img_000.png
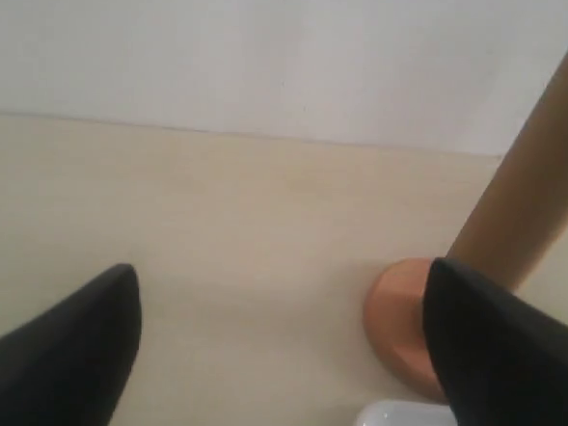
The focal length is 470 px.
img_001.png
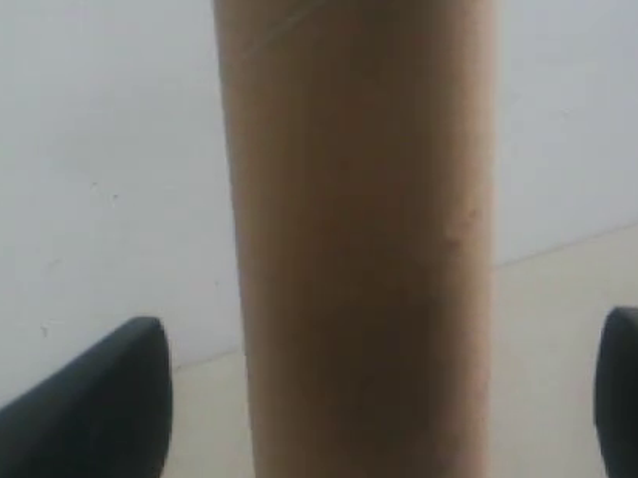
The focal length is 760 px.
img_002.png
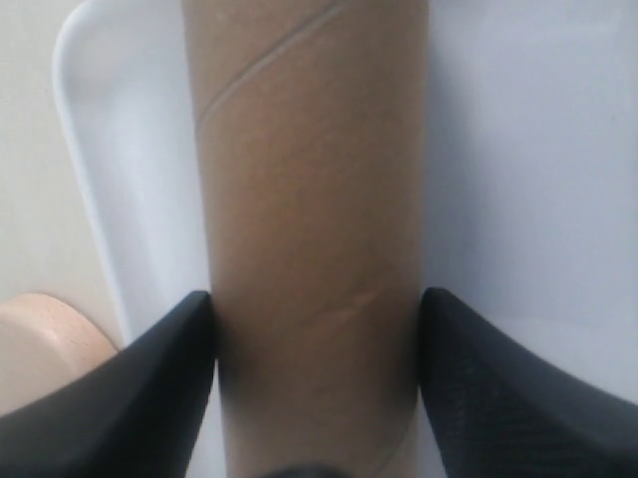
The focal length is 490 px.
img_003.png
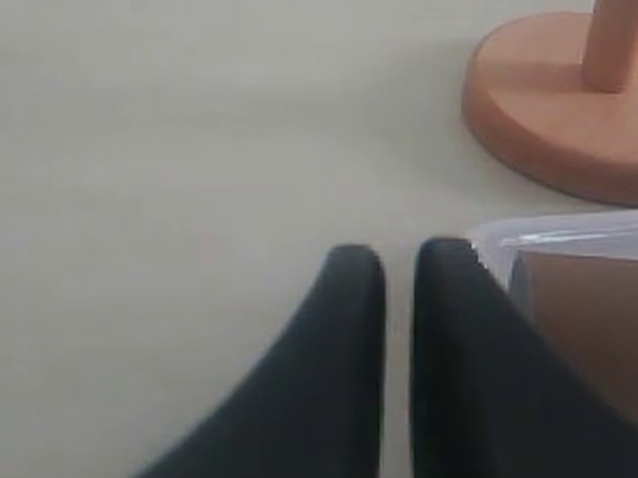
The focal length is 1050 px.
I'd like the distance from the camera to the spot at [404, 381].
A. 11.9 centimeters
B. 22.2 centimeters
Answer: A.
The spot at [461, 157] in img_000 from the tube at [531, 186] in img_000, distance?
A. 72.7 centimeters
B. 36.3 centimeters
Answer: B.
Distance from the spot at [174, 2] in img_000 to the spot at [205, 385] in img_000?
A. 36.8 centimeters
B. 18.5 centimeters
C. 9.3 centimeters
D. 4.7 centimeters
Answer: A.
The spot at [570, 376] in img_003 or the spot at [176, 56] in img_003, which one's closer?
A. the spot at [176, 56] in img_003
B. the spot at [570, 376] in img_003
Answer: B.
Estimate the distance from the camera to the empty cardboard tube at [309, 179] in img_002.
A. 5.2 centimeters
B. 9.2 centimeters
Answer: B.
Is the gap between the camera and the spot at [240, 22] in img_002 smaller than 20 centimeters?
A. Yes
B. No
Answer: A.
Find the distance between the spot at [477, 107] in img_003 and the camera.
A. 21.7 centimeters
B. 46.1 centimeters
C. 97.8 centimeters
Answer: B.
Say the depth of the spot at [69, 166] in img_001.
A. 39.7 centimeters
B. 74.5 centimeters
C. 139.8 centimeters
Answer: A.
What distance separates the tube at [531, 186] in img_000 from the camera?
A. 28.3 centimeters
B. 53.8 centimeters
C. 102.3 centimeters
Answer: A.
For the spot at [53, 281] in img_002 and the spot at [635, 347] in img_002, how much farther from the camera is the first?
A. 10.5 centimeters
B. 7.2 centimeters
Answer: A.
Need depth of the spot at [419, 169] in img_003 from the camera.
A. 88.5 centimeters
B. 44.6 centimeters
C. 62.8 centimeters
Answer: B.
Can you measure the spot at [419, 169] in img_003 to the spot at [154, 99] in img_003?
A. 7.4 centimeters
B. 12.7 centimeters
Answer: B.
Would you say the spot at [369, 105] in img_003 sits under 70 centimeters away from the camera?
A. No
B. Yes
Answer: B.
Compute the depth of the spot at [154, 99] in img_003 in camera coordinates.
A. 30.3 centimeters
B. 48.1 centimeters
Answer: B.
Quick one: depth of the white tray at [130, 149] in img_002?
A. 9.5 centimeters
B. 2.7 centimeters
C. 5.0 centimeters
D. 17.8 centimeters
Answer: D.
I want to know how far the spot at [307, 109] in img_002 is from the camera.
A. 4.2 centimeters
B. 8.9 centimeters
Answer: B.
